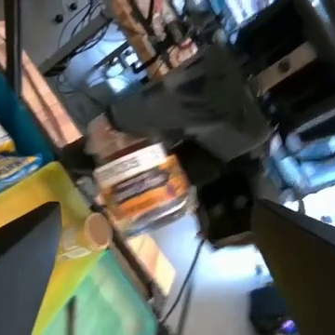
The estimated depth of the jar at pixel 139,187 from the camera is 13.7 centimetres.
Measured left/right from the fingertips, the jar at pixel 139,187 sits 0.9 centimetres to the left.
